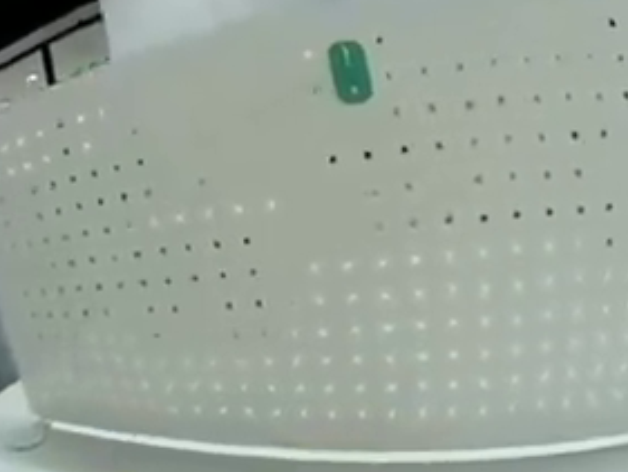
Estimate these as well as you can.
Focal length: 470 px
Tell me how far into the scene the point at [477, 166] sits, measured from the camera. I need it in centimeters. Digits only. 31.7
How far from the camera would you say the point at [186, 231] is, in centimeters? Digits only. 37.2
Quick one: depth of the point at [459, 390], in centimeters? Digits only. 35.6
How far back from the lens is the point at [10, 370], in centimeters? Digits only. 191.9
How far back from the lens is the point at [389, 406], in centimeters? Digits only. 37.1
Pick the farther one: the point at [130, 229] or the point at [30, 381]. point at [30, 381]
